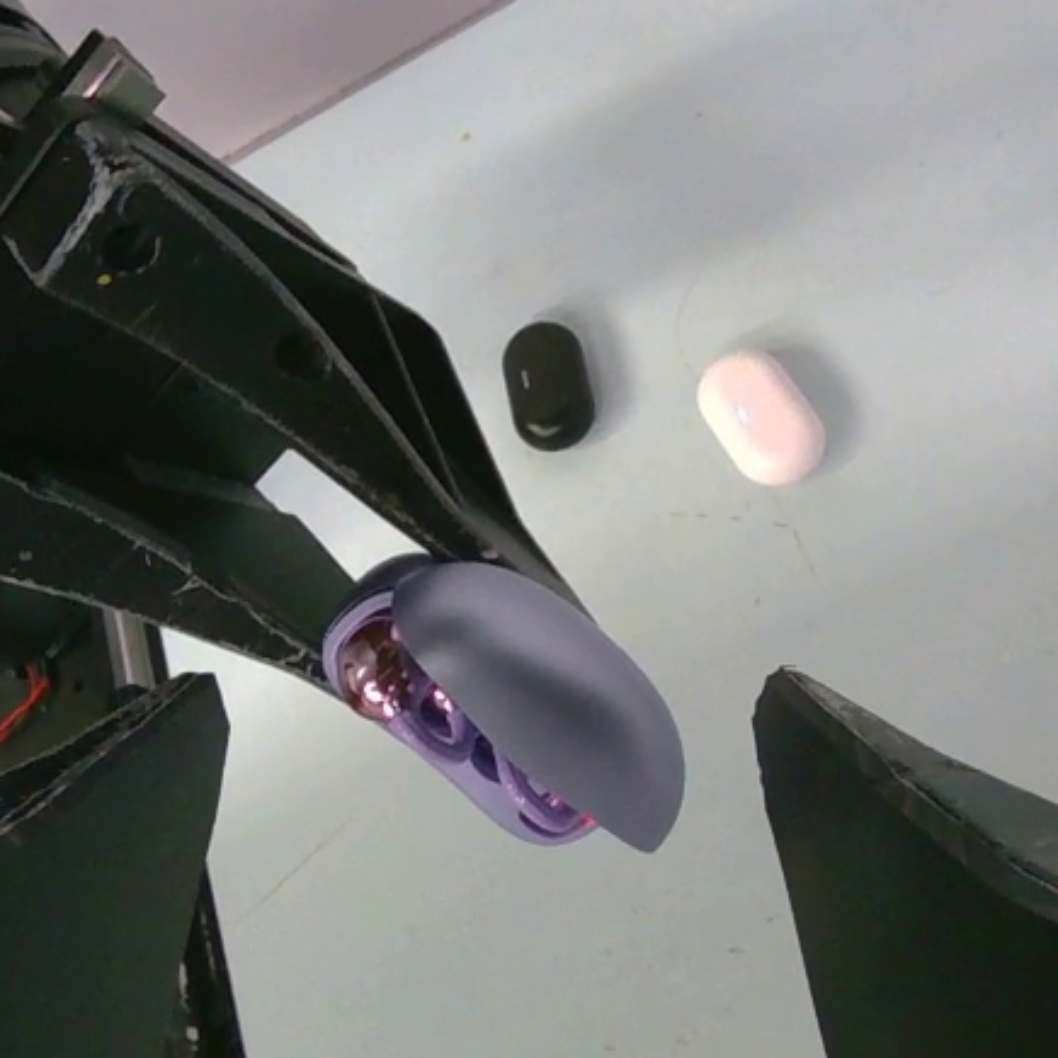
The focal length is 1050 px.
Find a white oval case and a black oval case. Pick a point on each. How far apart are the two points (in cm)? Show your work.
White oval case: at (763, 416), depth: about 44.2 cm
Black oval case: at (547, 382), depth: about 48.6 cm
Offset across the image: about 9.2 cm
Depth offset = 48.6 - 44.2 = 4.4 cm
Total distance = sqrt(offset across the image^2 + depth offset^2) = sqrt(9.2^2 + 4.4^2) = 10.2 cm
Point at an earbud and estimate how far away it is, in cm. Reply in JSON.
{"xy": [384, 670], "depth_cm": 17.6}
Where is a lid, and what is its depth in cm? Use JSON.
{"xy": [537, 690], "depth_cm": 15.6}
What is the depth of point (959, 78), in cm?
48.9
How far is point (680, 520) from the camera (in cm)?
46.7
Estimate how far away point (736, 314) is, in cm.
49.0
